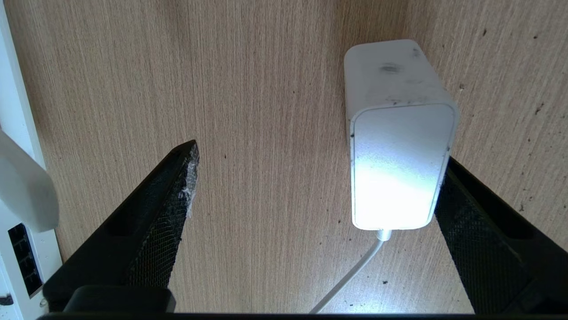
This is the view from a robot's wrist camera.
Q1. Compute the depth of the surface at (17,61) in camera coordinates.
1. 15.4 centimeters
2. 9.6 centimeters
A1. 1

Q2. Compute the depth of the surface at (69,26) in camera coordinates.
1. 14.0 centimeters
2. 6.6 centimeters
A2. 1

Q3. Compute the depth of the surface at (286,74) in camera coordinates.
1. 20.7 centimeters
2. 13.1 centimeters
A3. 2

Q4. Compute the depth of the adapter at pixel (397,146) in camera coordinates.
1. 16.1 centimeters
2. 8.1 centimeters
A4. 2

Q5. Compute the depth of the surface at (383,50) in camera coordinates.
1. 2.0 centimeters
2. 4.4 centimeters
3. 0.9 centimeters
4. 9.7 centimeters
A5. 4

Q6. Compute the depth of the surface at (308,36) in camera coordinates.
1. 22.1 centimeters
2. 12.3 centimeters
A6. 2

